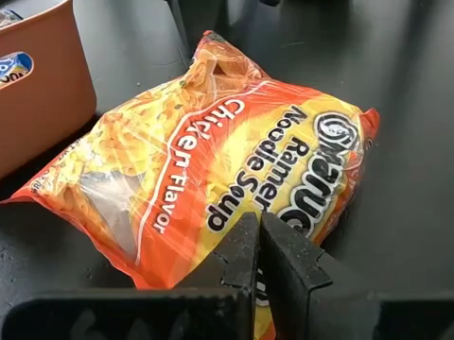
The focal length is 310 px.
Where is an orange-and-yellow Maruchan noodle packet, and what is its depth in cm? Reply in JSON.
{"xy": [231, 143], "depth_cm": 12.1}
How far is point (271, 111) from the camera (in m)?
0.129
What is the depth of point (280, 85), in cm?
14.4
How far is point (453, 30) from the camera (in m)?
0.264
